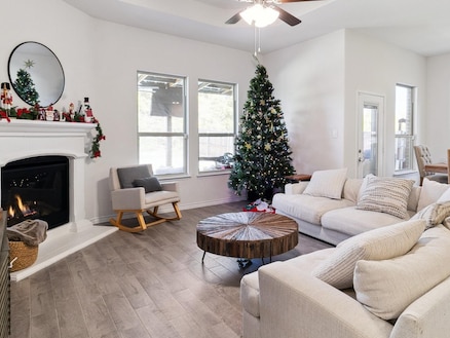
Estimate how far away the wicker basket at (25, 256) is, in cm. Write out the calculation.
Edges: (17, 241), (17, 271)
Actual span ≈ 28.2 cm
Span in pixels = 271 - 241 = 30 px
Focal length ≈ 310 px
Depth = focal length · actual span / span in pixels = 310 · 28.2 / 30 = 291.4 cm
